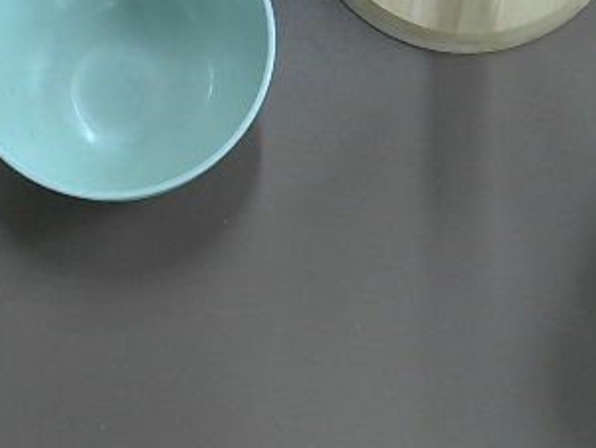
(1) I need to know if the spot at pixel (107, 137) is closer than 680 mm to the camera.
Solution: Yes
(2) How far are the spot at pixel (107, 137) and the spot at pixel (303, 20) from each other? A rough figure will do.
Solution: 110 mm
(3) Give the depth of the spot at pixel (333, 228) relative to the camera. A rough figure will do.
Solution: 427 mm
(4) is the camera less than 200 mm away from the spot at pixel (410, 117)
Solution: No
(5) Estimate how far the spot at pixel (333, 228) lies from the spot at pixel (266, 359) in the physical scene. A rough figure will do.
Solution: 68 mm
